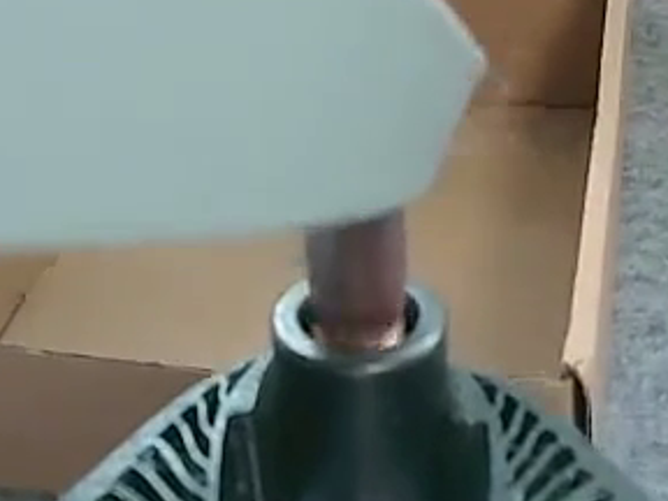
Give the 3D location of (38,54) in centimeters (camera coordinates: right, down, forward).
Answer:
(-1.6, -1.1, 5.9)

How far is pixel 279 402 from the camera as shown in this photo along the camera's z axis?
0.365ft

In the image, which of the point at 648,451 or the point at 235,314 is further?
the point at 235,314

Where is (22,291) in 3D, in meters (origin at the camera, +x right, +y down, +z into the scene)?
(-0.094, 0.012, 0.338)

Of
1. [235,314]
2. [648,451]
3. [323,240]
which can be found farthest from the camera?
[235,314]

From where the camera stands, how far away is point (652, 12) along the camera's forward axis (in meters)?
0.408

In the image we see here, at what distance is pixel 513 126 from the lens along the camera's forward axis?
1.195ft

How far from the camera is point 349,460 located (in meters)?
0.109

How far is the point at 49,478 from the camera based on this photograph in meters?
0.277

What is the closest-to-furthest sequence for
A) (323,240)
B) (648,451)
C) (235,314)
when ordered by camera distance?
1. (323,240)
2. (648,451)
3. (235,314)

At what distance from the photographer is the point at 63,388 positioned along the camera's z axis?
246 millimetres

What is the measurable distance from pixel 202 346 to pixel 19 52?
0.261 metres

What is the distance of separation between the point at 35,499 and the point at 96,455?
0.155ft

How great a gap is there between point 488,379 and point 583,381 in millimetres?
94

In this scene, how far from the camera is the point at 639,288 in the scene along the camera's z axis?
300 mm

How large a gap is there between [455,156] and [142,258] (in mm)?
108

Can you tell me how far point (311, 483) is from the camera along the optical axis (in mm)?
113

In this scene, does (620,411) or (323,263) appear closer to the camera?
(323,263)

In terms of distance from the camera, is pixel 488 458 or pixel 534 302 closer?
pixel 488 458

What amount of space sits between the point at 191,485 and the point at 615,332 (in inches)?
8.21

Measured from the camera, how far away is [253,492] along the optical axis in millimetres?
115

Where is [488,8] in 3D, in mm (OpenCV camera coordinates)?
(52, -83, 351)
